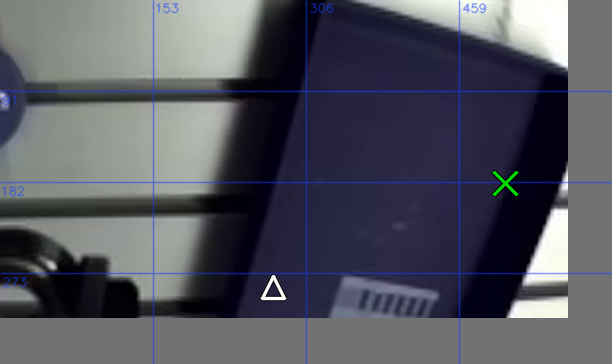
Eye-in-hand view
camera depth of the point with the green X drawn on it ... 338 mm.
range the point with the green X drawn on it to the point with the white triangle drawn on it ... 116 mm.
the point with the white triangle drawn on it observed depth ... 334 mm.
